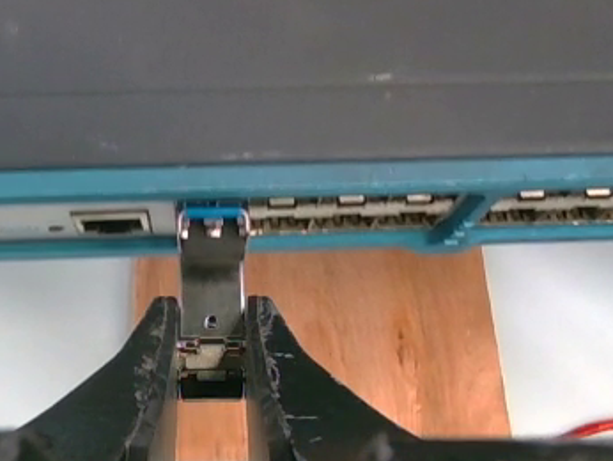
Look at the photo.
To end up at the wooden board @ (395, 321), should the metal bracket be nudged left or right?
right
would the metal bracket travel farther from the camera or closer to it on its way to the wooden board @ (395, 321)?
farther
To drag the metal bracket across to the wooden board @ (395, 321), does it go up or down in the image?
down
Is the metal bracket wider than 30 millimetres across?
no
